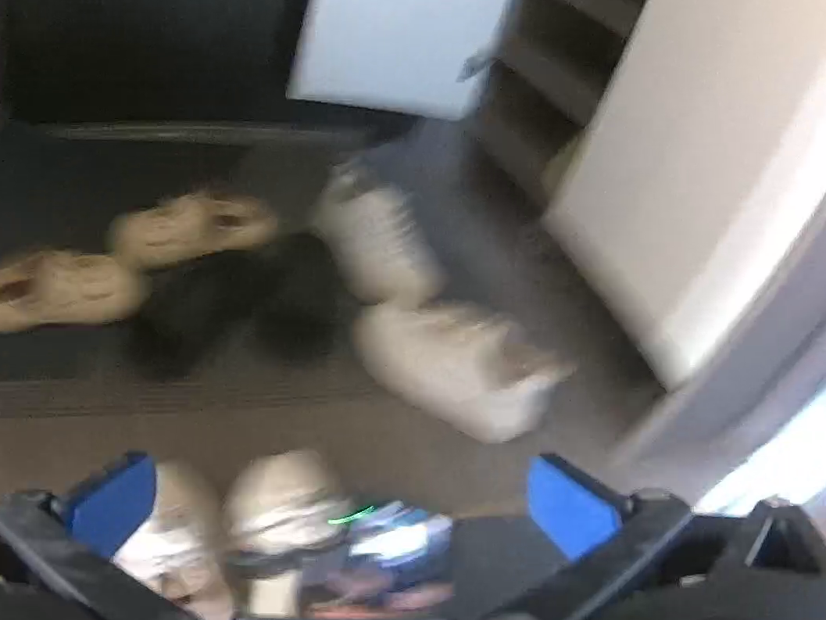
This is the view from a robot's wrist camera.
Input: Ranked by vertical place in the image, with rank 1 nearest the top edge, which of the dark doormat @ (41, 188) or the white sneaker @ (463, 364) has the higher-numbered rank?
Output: the white sneaker
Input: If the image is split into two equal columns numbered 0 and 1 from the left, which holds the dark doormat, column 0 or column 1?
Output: column 0
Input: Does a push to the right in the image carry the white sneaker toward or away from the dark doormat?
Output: away from
